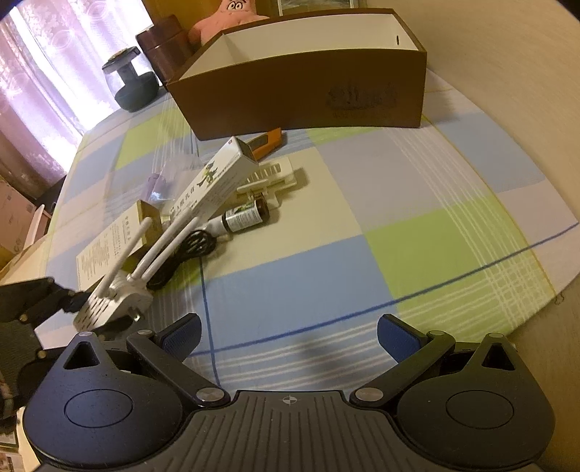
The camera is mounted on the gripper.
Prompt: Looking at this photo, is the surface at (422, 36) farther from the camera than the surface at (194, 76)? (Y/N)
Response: Y

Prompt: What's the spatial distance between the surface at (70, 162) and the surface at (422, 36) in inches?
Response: 80.0

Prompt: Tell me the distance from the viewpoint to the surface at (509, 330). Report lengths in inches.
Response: 7.1

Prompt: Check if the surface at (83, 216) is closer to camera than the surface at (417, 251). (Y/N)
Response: N

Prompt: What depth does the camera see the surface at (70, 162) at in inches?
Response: 53.6

